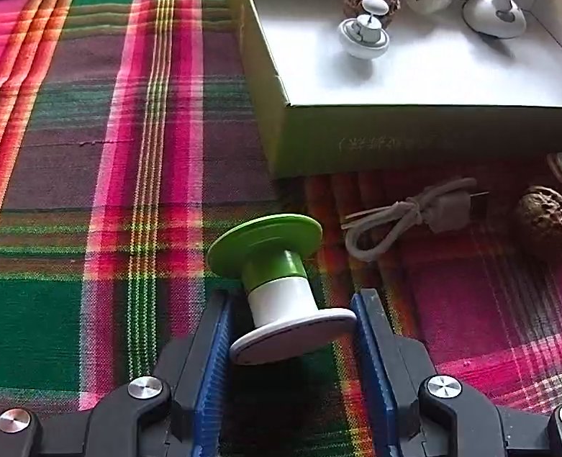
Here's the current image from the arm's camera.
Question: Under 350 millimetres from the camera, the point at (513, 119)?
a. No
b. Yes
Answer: b

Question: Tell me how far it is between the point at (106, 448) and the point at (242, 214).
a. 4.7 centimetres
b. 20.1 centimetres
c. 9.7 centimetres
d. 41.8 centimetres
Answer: c

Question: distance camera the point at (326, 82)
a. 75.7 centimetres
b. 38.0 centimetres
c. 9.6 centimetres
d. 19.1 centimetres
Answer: d

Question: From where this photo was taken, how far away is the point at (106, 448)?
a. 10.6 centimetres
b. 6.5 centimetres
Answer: b

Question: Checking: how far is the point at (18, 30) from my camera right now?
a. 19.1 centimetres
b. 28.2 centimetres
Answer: a

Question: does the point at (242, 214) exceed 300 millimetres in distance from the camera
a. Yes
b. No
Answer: b

